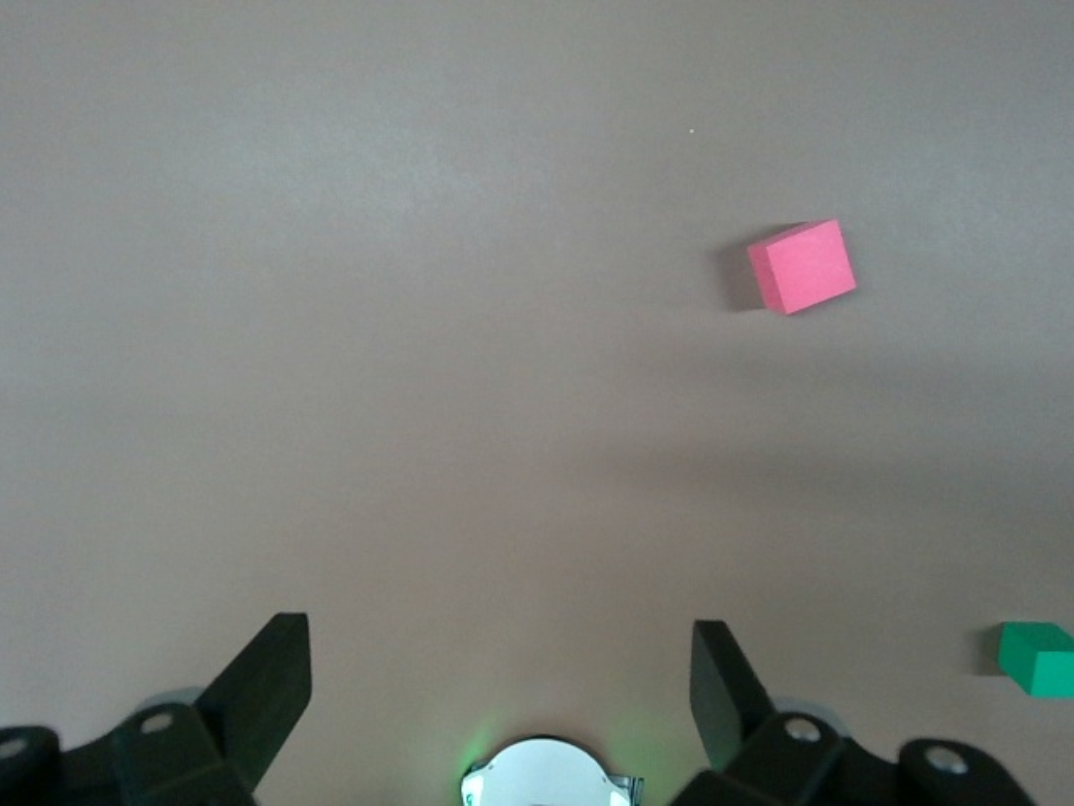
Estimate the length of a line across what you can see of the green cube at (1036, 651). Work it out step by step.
Physical size ≈ 6.9 cm
Opposite edges: (1036, 623), (1036, 696)
Size in the image = 696 - 623 = 73 px
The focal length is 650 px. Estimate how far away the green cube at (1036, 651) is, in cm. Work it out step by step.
Depth = focal length × physical size / size in the image = 650 × 6.9 / 73 = 61.4 cm
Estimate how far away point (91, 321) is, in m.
0.637
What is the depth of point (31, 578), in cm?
71.0
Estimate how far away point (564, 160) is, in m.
0.575
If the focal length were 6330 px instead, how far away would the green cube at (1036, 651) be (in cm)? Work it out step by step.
Depth = focal length × physical size / size in the image = 6330 × 6.9 / 73 = 598.3 cm
